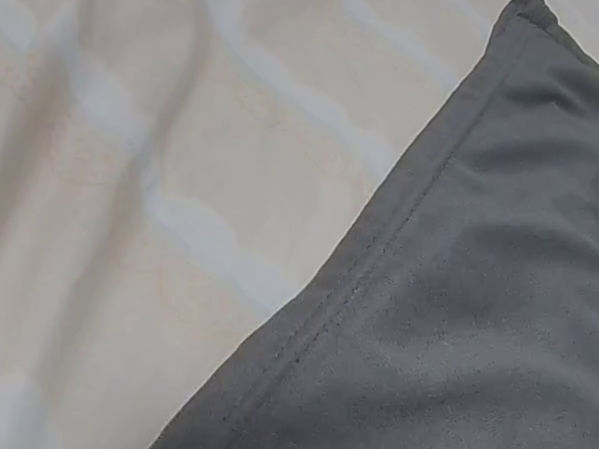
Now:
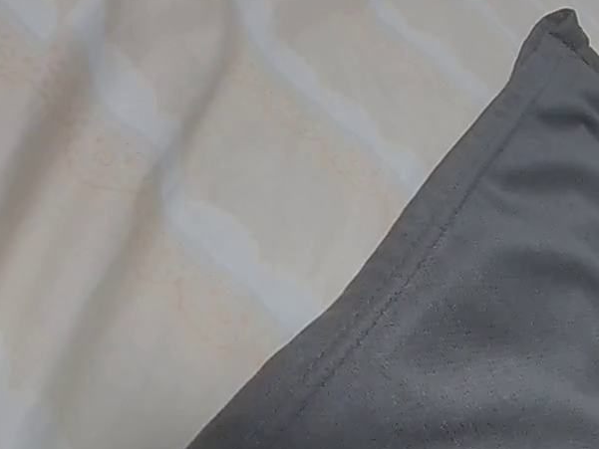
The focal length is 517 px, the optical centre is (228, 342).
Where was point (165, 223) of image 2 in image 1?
[143, 215]
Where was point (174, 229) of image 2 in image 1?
[152, 220]
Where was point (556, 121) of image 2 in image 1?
[526, 100]
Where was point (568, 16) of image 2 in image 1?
out of view
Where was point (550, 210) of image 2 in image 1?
[524, 188]
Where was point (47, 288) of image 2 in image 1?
[33, 279]
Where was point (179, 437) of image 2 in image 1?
[163, 415]
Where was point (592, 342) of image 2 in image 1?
[571, 315]
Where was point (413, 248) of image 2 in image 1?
[385, 229]
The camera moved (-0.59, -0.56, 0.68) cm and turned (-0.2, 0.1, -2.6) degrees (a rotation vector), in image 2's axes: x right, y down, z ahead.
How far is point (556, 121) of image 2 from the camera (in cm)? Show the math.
Match in image 1: (526, 100)
Lens distortion: too large to triangulate
Depth ≈ 21.8 cm
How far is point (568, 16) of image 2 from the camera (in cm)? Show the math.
Match in image 1: out of view, so can't triangulate
Depth ≈ 26.3 cm
